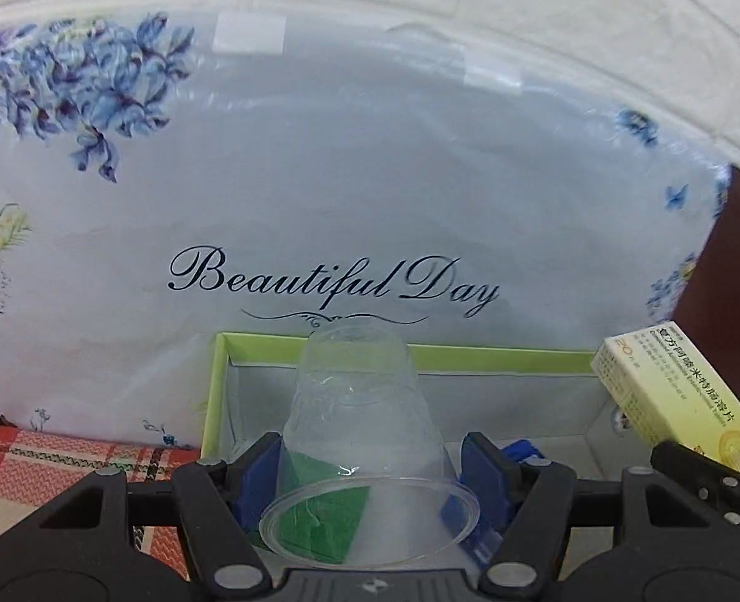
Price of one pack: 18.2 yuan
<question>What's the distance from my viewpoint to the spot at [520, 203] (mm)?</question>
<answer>220 millimeters</answer>
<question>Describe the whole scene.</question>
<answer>A black gripper holds a clear plastic cup upside down in front of an open box with a green rim, while part of another gripper at the right is by a small yellow and white carton. Behind them is a pale sheet with blue flowers and some fancy lettering, and a red checked cloth lies at the lower left.</answer>
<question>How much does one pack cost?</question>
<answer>18.2 yuan</answer>
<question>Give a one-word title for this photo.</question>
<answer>Gripping</answer>
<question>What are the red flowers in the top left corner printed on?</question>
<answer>The flowers in the top left corner are blue, not red, and they are printed on a pale, shiny sheet.</answer>
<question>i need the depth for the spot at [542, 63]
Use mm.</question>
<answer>200 millimeters</answer>
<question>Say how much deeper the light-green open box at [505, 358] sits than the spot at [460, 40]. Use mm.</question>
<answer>81 millimeters</answer>
